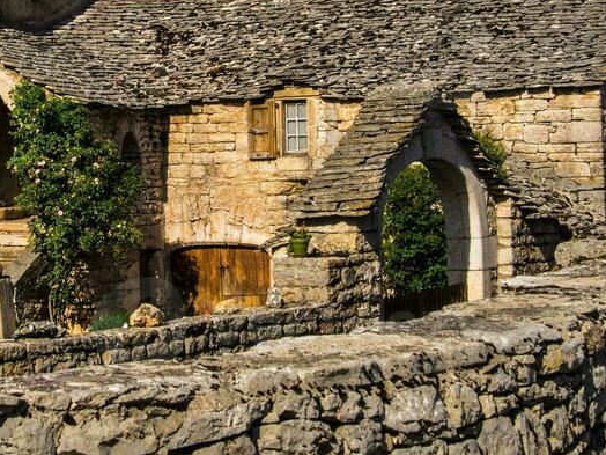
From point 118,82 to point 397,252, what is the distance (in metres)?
6.43

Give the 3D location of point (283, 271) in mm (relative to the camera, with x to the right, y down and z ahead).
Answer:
(-208, 463, 16145)

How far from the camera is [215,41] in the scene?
2735cm

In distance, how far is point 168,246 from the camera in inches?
1054

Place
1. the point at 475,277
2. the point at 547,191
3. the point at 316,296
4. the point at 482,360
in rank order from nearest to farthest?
the point at 482,360 → the point at 316,296 → the point at 475,277 → the point at 547,191

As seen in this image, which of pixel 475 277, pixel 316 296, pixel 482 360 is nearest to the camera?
pixel 482 360

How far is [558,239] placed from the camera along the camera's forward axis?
21.1 metres

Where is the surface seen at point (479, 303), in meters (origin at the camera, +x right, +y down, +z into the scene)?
(1.00, 0.43, 8.65)

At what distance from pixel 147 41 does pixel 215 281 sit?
479 centimetres

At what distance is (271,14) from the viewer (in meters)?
28.0

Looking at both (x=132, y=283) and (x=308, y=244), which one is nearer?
(x=308, y=244)

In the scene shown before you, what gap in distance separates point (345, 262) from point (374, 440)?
963 centimetres

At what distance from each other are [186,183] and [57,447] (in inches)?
822

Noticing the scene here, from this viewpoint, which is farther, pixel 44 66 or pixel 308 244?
pixel 44 66

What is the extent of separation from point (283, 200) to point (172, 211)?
2.42m

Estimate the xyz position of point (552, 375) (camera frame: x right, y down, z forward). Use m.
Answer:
(1.23, 0.73, 7.65)

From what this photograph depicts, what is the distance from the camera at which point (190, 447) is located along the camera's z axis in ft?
19.6

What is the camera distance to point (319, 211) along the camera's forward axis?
16.1 meters

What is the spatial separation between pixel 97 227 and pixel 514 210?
787 cm

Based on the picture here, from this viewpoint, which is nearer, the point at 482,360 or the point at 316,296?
the point at 482,360

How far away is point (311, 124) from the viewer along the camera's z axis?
82.3 feet

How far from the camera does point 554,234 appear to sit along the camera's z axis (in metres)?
21.2

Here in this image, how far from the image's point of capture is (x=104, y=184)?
24685 mm
